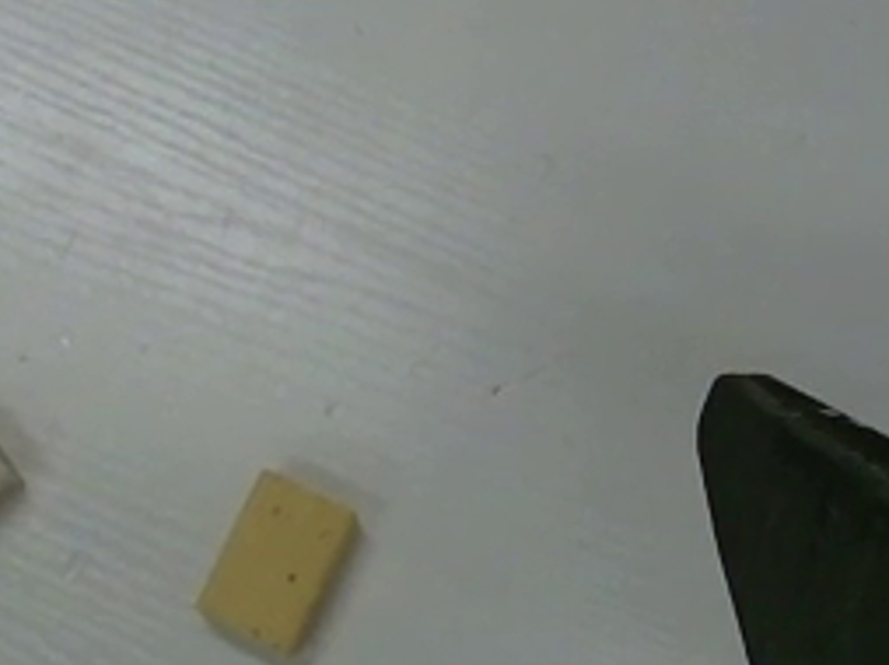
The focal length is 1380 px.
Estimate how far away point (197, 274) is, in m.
0.31
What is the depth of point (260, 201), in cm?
31.5
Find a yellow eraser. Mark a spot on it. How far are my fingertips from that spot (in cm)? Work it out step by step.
Where the fingertips would meet: at (286, 401), depth ≈ 14.9 cm
Yellow eraser: at (285, 547), depth ≈ 28.0 cm
Forward = object depth - fingertip depth = 28.0 - 14.9 = 13.1 cm
Right of the fingertips ≈ 0.0 cm
Down from the fingertips ≈ 4.8 cm
Distance = √(forward² + right² + down²) = √(13.1² + 0.0² + 4.8²) = 14.0 cm
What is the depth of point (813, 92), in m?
0.31
